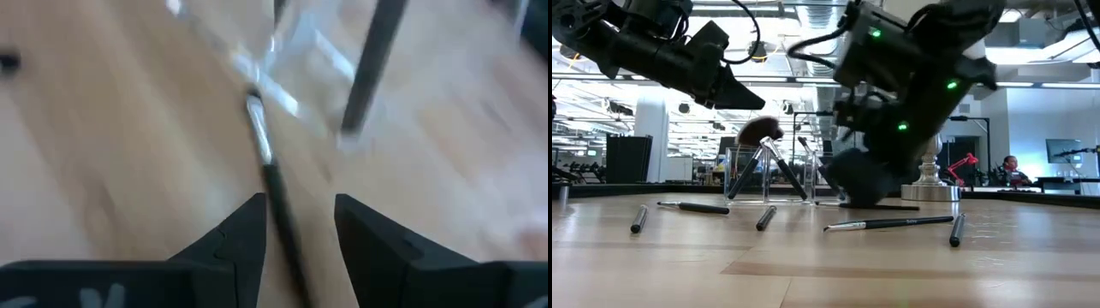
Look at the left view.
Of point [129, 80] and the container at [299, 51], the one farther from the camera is the container at [299, 51].
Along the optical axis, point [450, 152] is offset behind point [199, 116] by 5.2 centimeters.
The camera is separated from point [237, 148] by 11.9 centimeters.
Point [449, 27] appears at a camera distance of 23.3 centimeters.
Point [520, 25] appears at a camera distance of 26.8 centimeters.
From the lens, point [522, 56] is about 26.4 centimeters away.
